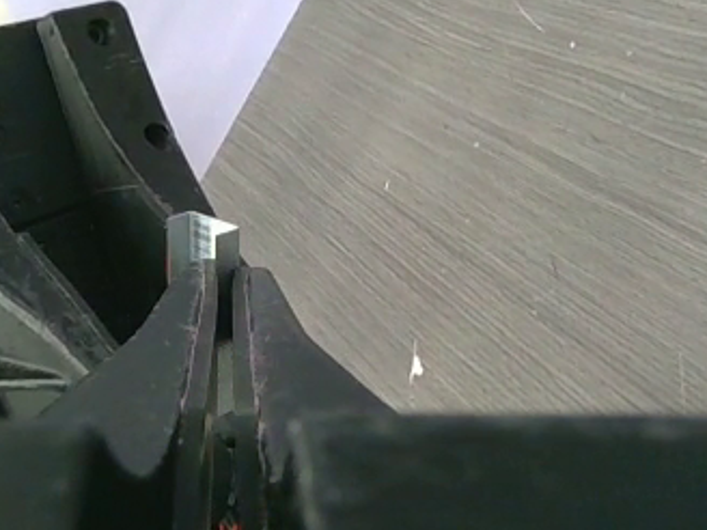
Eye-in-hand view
**Question:** Is the surface at (218, 184) nearer the camera than the surface at (468, 296), or is it the reverse?
**Answer:** The surface at (468, 296) sits closer.

**Question:** Is the surface at (490, 332) nearer the camera than the surface at (145, 190), or is it the reverse?
**Answer:** The surface at (145, 190) sits closer.

**Question:** Is the surface at (26, 401) nearer the camera than the surface at (460, 126), or is it the reverse?
**Answer:** The surface at (26, 401) sits closer.

**Question:** Find the depth of the surface at (119, 110). A rough figure will do.
**Answer:** The depth is 0.20 metres.

**Question:** How far do you reckon the surface at (119, 110) is from the surface at (460, 126)? A rough figure will do.
**Answer:** Looks like 0.33 metres.

**Question:** What is the Euclidean distance between the surface at (26, 401) and the surface at (490, 332)? A rough figure will do.
**Answer:** Straight line: 0.29 metres.

**Question:** How far apart, point to point, are the surface at (218, 184) and the surface at (145, 190)? A rough figure will do.
**Answer:** My estimate is 0.51 metres.

